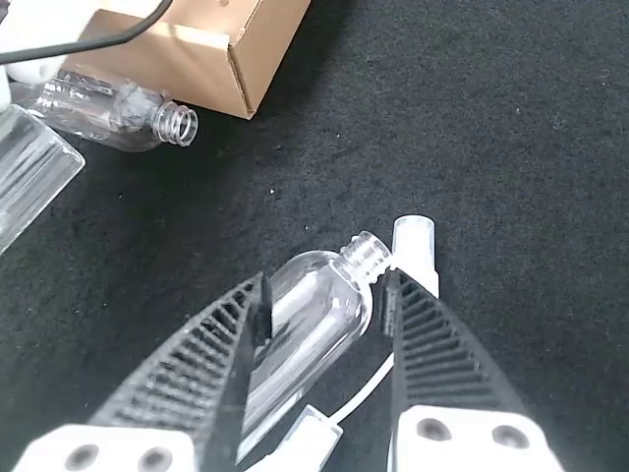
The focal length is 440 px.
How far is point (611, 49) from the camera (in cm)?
22.4
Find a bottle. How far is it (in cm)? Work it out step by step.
Pixel: (121, 115)
Opposite edges: (93, 141), (112, 81)
Size in the image = sqrt((112 - 93)^2 + (141 - 81)^2) = 63 px
Physical size: about 2.9 cm
Depth = focal length * physical size / size in the image = 440 * 2.9 / 63 = 20.3 cm
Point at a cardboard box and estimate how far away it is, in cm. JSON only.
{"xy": [212, 53], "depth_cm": 18.2}
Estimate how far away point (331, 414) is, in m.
0.17
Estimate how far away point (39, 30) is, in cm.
14.6
